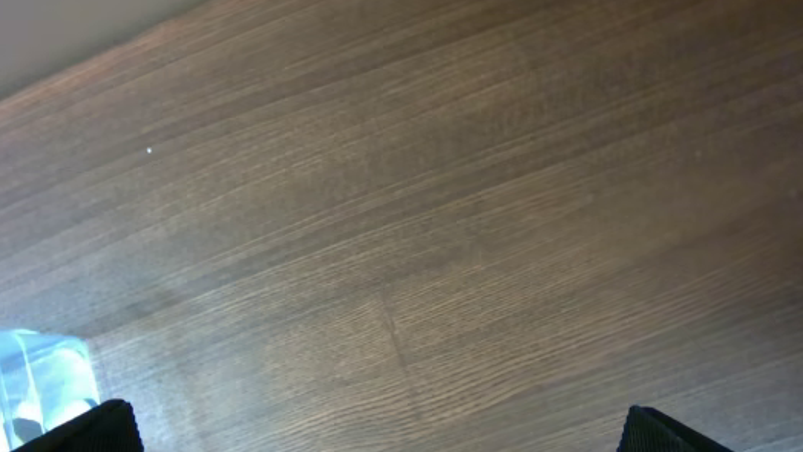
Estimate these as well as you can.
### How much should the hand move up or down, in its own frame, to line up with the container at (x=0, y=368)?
13 cm down

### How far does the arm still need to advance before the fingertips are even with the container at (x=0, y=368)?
Roughly 18 cm

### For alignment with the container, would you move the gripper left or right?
Left

